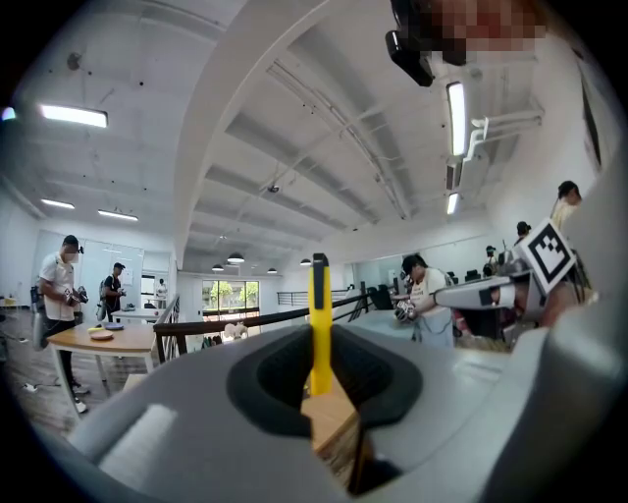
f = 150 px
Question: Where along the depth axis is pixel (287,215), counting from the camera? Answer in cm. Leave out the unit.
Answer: 503.0

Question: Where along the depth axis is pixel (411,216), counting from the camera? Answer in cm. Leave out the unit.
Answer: 483.4

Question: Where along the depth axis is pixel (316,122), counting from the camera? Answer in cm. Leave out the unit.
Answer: 189.7

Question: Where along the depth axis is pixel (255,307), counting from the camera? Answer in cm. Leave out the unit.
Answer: 625.3

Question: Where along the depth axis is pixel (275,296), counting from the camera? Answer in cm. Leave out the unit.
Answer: 674.3

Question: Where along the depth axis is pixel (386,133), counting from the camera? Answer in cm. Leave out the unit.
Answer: 196.1

